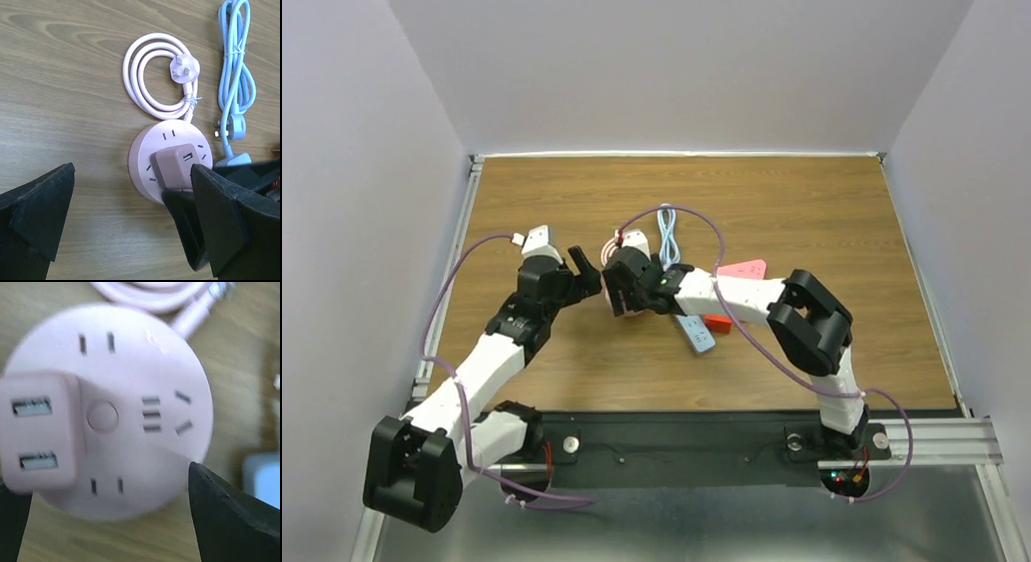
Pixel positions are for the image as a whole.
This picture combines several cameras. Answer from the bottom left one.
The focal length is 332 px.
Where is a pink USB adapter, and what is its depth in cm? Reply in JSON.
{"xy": [35, 432], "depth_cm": 10.6}
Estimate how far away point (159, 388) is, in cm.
14.7
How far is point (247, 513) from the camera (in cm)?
8.8
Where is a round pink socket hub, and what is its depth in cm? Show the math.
Location: (110, 412)
Opposite edges: (84, 306), (146, 512)
Apparent span = sqrt((146 - 84)^2 + (512 - 306)^2) = 215 px
True span ≈ 9.8 cm
Depth = focal length * true span / apparent span = 332 * 9.8 / 215 = 15.1 cm
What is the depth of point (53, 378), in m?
0.104
